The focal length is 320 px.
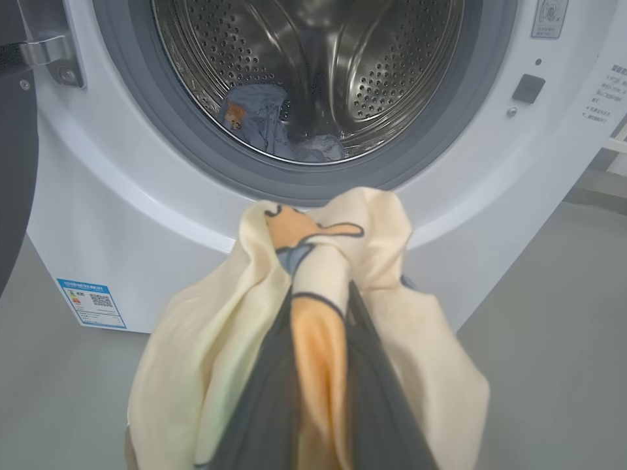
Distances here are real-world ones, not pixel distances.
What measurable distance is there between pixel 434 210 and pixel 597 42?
200 millimetres

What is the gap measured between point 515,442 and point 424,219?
394 mm

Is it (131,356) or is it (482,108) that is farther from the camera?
(131,356)

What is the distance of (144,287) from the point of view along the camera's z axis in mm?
435

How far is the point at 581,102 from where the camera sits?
0.256 metres

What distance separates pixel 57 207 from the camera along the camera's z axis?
348 mm

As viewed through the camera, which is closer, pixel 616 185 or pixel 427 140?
pixel 427 140

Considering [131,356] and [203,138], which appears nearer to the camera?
[203,138]

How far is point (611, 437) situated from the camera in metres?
0.482

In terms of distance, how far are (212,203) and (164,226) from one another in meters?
0.059

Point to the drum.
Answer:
(385, 65)

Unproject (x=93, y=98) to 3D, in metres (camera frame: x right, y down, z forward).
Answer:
(-0.195, -0.121, 0.285)

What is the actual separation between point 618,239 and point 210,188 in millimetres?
1230

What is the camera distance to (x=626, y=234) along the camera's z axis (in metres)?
0.976

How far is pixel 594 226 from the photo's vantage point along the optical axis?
0.985m

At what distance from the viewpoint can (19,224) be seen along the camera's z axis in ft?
0.868

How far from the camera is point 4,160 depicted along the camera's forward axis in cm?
23.3

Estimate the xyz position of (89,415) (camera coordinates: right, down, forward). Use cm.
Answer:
(-30.3, 24.5, 44.3)
